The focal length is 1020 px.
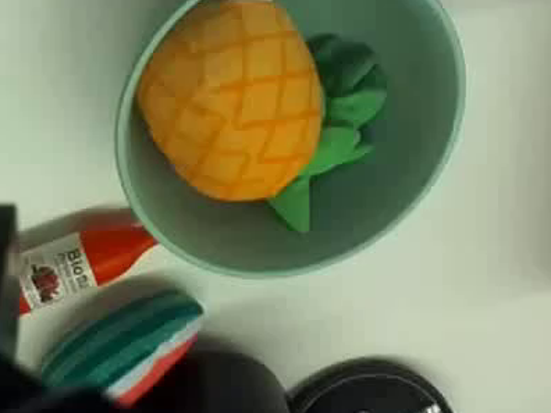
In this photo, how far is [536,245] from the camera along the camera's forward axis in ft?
2.24

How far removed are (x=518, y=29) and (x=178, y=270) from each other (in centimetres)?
23.4

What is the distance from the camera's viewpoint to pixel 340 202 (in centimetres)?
53.5

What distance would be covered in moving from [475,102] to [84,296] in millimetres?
251

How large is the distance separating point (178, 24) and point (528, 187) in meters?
0.28

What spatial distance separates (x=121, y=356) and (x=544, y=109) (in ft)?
0.94

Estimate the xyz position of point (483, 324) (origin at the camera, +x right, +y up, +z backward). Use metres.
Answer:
(0.130, -0.074, -0.703)

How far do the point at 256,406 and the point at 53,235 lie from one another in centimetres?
14.8

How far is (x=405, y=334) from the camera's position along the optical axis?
685 mm

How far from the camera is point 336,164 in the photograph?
52.4cm

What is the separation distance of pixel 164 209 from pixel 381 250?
0.624 ft

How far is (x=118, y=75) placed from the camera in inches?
20.81

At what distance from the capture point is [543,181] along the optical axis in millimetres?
659

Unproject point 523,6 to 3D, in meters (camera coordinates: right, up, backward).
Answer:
(0.135, 0.112, -0.591)

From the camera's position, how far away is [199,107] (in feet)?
1.49

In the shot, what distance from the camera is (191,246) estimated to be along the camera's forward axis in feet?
1.63

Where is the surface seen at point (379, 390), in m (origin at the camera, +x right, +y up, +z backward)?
(0.062, -0.114, -0.675)

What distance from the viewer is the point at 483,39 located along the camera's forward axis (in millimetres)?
592
